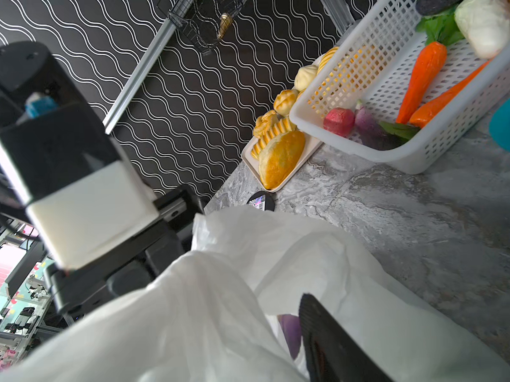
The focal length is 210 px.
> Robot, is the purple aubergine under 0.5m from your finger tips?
Yes.
